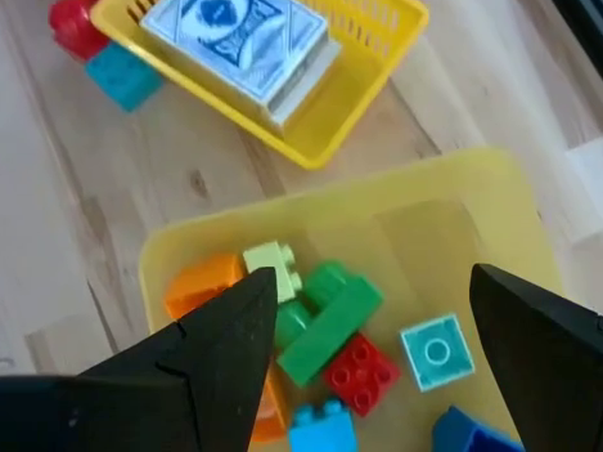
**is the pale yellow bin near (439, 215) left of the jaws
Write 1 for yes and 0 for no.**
0

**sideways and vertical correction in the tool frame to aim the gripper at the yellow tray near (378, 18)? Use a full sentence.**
To line the gripper up with the yellow tray near (378, 18) in its own frame, it should move 1.0 centimeters to the right and 8.0 centimeters up.

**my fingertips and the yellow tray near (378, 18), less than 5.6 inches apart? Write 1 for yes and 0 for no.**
0

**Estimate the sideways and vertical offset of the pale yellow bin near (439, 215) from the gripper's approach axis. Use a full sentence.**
To line the gripper up with the pale yellow bin near (439, 215) in its own frame, it should move 4.9 centimeters to the right and 3.5 centimeters down.

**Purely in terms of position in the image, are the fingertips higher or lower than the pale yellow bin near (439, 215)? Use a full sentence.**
The fingertips are lower in the image.

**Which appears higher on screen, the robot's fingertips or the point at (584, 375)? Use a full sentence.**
In the picture, the robot's fingertips appear higher than the point at (584, 375).

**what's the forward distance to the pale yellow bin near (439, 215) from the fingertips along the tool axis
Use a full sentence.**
Counting only the direction the gripper points, the pale yellow bin near (439, 215) is ahead of the jaw tips by 15.3 centimeters.

